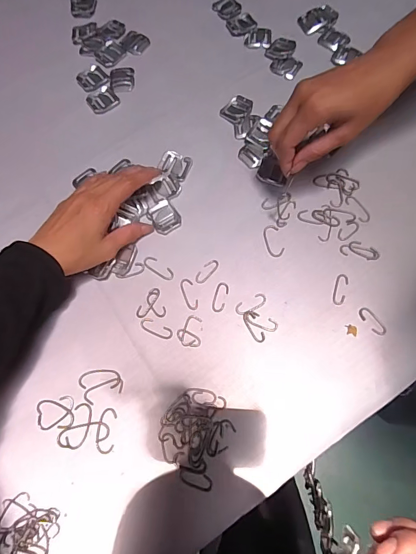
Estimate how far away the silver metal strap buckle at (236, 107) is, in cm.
44.6
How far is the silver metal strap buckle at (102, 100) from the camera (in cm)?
46.0
